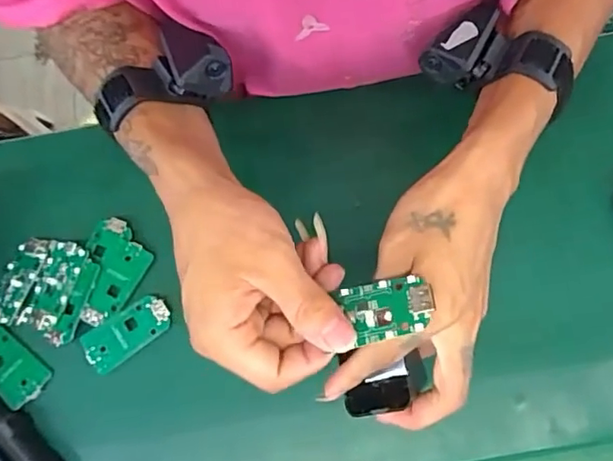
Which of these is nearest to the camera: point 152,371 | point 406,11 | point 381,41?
point 406,11

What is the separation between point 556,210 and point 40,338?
394mm

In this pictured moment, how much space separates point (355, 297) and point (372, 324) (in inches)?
0.70

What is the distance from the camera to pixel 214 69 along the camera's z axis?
0.327 metres

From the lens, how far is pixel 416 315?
269 millimetres

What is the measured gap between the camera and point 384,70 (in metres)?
0.402

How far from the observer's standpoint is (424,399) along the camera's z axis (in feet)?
0.977

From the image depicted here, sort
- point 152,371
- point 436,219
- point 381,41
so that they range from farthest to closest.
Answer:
point 152,371, point 381,41, point 436,219

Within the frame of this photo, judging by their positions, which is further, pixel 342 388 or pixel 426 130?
pixel 426 130

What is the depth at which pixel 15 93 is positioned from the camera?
1.341 meters

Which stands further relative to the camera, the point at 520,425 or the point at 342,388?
the point at 520,425

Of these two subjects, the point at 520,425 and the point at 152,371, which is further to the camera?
the point at 152,371

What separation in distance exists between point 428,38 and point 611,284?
21.8 cm

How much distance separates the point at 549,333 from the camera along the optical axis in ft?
1.223

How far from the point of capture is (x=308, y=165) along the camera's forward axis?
1.477ft

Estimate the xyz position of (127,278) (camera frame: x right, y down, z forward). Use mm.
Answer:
(-132, 35, 427)

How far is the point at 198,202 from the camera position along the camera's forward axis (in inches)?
11.52

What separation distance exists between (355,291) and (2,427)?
0.271 metres

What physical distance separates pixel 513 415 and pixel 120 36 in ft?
1.205

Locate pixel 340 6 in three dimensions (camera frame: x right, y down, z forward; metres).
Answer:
(0.021, -0.132, 0.311)

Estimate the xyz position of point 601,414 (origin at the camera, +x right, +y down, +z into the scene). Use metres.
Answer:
(0.199, 0.123, 0.355)

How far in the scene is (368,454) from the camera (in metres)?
0.377

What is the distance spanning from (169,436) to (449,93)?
323 millimetres
